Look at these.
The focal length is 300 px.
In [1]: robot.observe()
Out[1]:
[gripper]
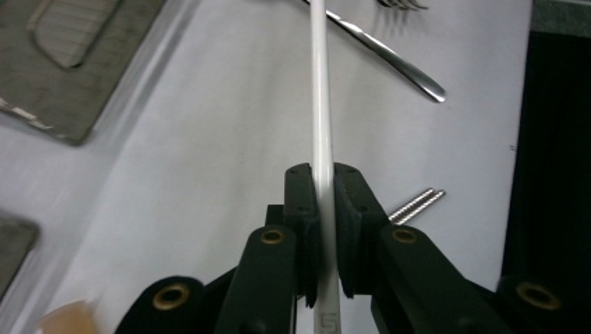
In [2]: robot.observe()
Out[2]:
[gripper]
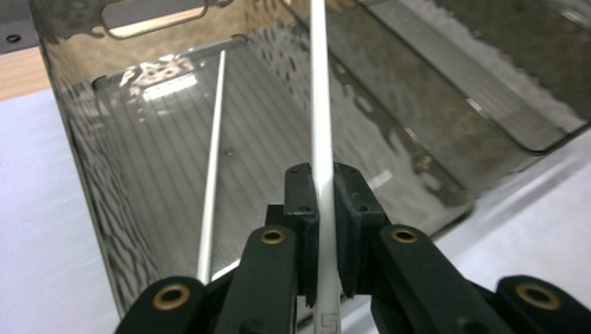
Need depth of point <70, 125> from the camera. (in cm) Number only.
15.0

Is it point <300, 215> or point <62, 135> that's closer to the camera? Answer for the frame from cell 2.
point <300, 215>

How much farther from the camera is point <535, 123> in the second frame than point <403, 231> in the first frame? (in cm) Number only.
20.5

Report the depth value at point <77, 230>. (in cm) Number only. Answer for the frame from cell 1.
17.1

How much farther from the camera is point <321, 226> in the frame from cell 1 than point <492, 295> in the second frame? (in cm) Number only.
3.3

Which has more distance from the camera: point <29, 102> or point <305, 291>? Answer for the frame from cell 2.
point <29, 102>

